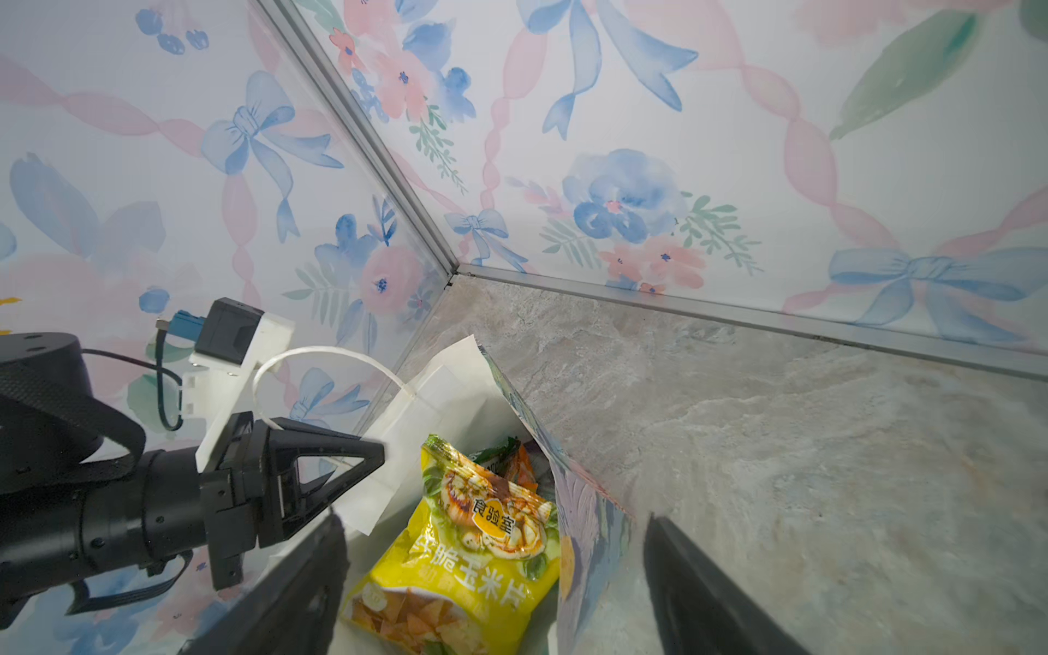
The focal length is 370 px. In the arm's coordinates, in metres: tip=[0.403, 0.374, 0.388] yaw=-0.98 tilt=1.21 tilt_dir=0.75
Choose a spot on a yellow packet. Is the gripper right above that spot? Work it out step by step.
Yellow packet: at (456, 585)
Where the gripper would land: (641, 629)
Offset right in the image ~ -0.095 m
Offset up in the image ~ 0.015 m
Image right, in the arm's axes = (cos(yaw), sin(yaw)) = (cos(-0.98), sin(-0.98)) = (0.557, -0.830)
Image up, in the arm's axes = (-sin(yaw), cos(yaw)) = (0.830, 0.557)
Move = offset right * image right + offset up * image up = -0.095 * (0.557, -0.830) + 0.015 * (0.830, 0.557) = (-0.040, 0.087) m
New position = tip + move = (0.403, 0.374) + (-0.040, 0.087) = (0.363, 0.461) m
Distance to move = sqrt((-0.040)**2 + 0.087**2) = 0.096 m
Lined up (within 0.02 m)? 0.096 >= 0.02, so no
